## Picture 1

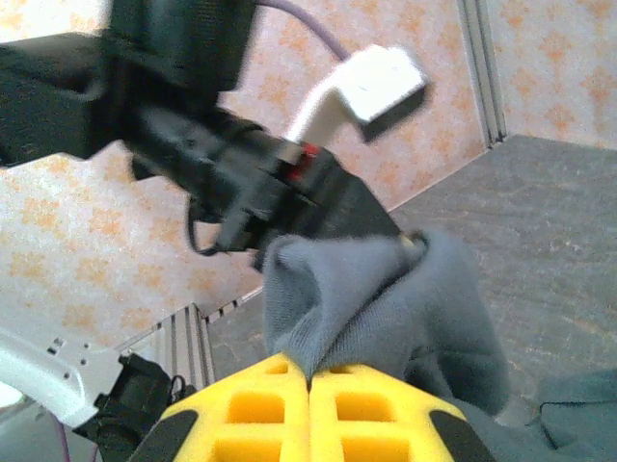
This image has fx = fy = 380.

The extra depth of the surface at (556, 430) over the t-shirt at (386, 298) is 20.8 centimeters.
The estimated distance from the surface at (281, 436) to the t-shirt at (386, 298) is 4.6 centimeters.
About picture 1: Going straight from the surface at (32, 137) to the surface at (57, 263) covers 51.7 centimeters.
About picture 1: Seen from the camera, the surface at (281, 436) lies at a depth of 5.8 centimeters.
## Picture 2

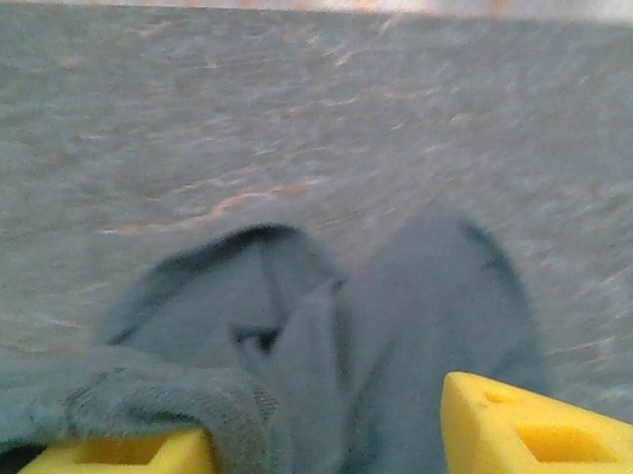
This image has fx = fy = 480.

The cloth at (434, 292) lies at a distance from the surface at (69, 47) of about 50.5 centimeters.
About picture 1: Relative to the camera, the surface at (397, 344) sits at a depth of 9.0 centimeters.
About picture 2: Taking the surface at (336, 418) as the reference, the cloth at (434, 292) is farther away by 7.1 centimeters.
